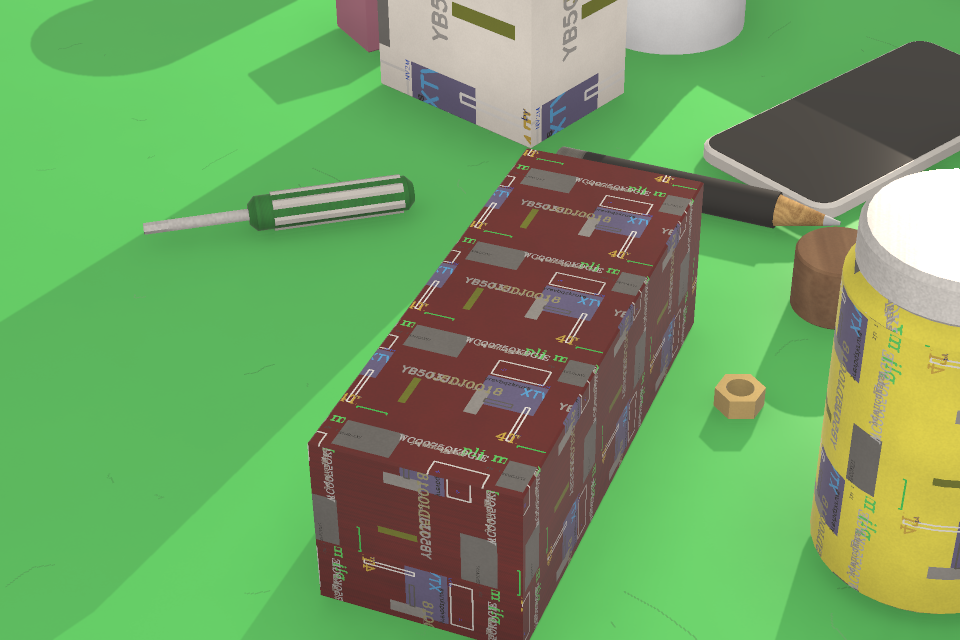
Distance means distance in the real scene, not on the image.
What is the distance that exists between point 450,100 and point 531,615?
0.335m

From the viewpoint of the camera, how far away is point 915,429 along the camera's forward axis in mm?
524

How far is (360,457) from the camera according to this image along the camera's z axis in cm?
53.7

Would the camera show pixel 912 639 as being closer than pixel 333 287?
Yes

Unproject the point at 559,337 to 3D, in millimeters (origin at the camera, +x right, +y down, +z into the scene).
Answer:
(26, 6, 583)

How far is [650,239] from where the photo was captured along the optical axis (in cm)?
62.9

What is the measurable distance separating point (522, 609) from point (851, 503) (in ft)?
0.352

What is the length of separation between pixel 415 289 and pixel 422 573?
0.618 ft

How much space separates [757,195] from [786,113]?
84mm

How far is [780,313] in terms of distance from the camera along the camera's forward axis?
704mm

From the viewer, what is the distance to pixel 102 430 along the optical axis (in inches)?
25.59

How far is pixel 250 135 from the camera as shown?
821 mm

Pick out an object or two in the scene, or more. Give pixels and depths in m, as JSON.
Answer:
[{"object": "phone", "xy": [850, 131], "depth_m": 0.801}, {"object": "nut", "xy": [739, 396], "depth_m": 0.648}]

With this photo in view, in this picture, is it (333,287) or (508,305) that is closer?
(508,305)

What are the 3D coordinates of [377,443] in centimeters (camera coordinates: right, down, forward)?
(-3.1, 3.7, 54.1)

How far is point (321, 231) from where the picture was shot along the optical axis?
755 mm

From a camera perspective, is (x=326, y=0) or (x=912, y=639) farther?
(x=326, y=0)

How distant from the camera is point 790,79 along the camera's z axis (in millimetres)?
858
